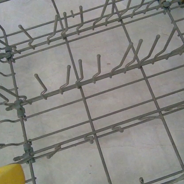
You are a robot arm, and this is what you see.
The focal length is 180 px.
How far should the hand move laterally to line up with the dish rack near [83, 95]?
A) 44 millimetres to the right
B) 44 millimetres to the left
B)
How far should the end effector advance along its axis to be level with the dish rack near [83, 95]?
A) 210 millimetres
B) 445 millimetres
A)
